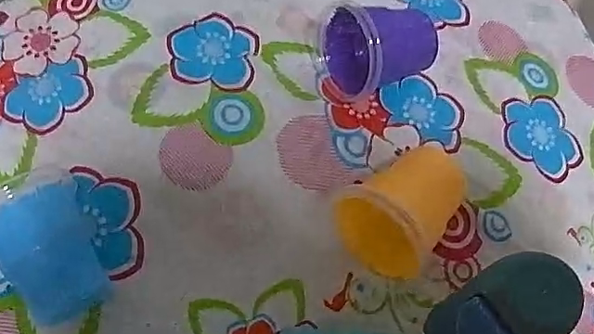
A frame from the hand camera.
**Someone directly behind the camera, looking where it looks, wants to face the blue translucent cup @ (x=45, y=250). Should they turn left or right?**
Left.

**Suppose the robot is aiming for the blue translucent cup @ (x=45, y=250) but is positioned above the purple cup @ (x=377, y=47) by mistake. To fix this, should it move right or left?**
Left.

